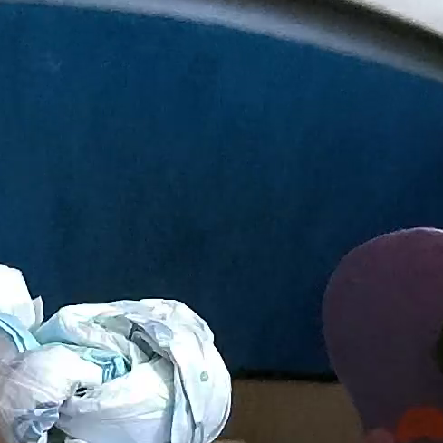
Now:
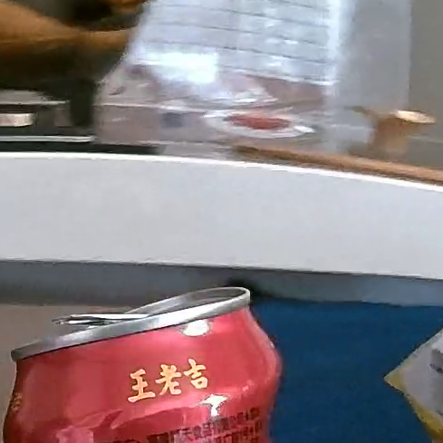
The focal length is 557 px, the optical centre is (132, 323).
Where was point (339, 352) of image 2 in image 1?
[82, 56]
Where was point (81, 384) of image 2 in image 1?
moved
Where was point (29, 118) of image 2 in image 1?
out of view
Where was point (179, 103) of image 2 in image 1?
out of view
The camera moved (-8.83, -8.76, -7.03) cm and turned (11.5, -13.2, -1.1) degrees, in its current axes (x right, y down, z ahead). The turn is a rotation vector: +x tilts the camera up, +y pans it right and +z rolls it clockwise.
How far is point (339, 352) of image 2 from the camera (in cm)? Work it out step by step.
Match in image 1: (82, 56)
Lens distortion: too large to triangulate
Depth by eye ≈ 31.4 cm
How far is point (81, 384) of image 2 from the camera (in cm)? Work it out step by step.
Match in image 1: it moved, so can't triangulate
Depth by eye ≈ 9.4 cm
